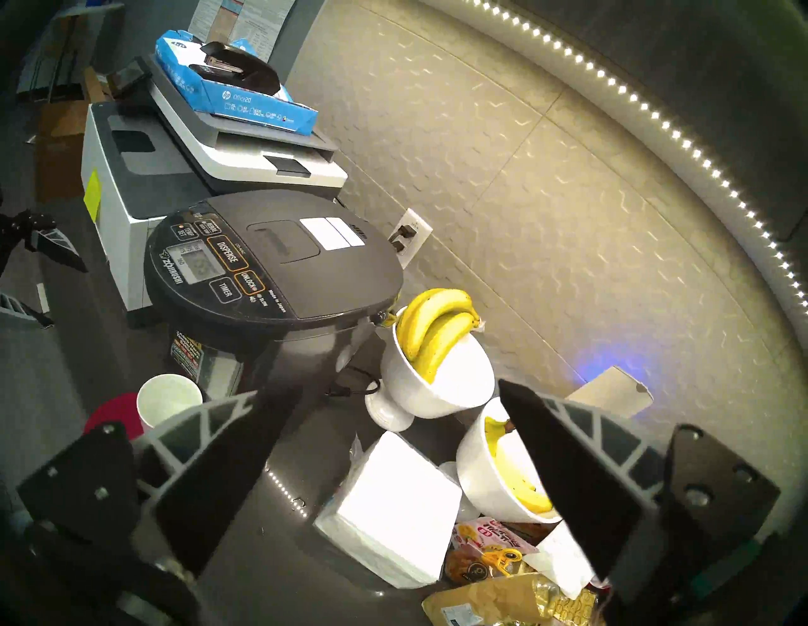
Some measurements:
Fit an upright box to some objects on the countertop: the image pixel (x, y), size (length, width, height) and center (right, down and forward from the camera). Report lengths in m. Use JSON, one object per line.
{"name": "white napkin stack", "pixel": [395, 512], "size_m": [0.181, 0.167, 0.099], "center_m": [-0.023, 0.311, 0.459]}

